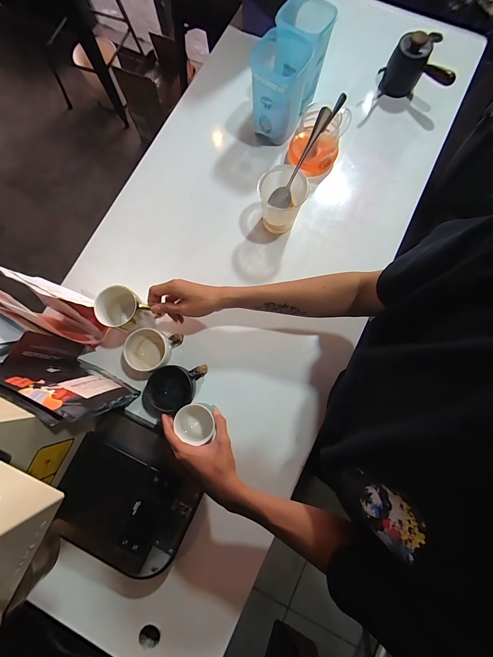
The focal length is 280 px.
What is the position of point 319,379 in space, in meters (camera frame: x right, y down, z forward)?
(0.136, 0.096, 0.529)

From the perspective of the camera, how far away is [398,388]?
0.300 m

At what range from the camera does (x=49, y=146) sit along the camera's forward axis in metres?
1.669

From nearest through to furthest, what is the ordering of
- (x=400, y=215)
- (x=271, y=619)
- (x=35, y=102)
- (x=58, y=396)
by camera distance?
1. (x=58, y=396)
2. (x=400, y=215)
3. (x=271, y=619)
4. (x=35, y=102)

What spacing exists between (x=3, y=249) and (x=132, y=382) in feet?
4.985

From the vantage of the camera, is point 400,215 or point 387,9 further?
point 387,9

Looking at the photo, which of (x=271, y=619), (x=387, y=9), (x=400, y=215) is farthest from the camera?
(x=271, y=619)

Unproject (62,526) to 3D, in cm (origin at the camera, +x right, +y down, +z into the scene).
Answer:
(-29.2, 31.5, 45.1)

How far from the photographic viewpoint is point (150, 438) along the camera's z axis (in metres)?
0.486

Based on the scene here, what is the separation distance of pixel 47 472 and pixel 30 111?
203.3 centimetres

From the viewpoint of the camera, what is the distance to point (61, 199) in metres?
1.484

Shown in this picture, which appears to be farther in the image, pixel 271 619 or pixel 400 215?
pixel 271 619

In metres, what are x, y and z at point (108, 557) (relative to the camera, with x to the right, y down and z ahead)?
(-0.218, 0.364, 0.450)

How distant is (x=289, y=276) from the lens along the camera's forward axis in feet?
1.926

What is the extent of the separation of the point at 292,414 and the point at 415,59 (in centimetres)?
74.7

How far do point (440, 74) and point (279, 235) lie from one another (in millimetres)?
460

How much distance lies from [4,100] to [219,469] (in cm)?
221.7

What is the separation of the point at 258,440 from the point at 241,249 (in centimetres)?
37.0

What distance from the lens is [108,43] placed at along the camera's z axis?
1392mm

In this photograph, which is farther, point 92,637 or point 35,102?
point 35,102

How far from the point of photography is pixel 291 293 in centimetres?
46.4

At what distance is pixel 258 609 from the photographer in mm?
1164

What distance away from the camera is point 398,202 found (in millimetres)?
600
